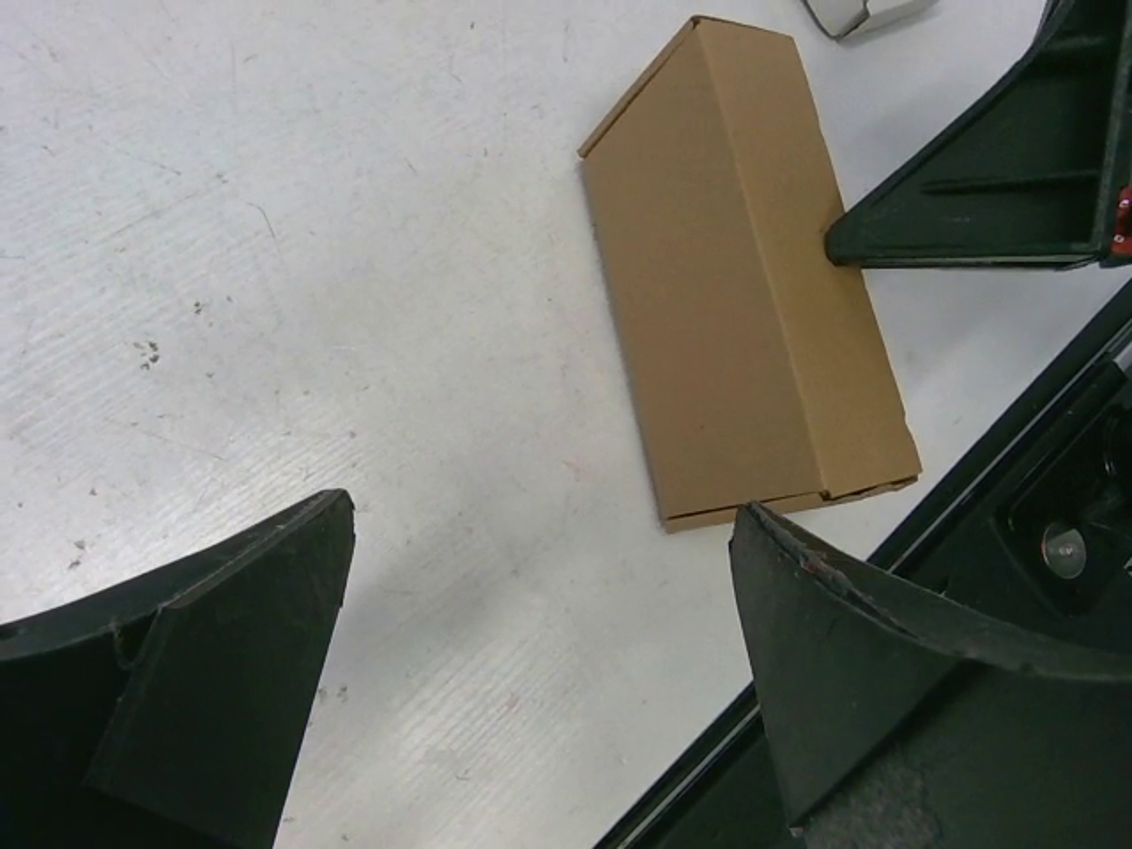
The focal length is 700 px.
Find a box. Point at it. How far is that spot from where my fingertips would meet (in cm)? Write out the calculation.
Where the fingertips would meet: at (539, 512), depth ≈ 14.9 cm
Box: at (761, 372), depth ≈ 24.2 cm
Ahead = object depth - fingertip depth = 24.2 - 14.9 = 9.3 cm
Right of the fingertips ≈ 7.4 cm
Down from the fingertips ≈ -3.8 cm
Distance = sqrt(ahead^2 + right^2 + down^2) = sqrt(9.3^2 + 7.4^2 + (-3.8)^2) = 12.5 cm
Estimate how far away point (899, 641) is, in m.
0.075
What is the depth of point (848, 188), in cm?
37.9
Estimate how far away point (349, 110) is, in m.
0.311
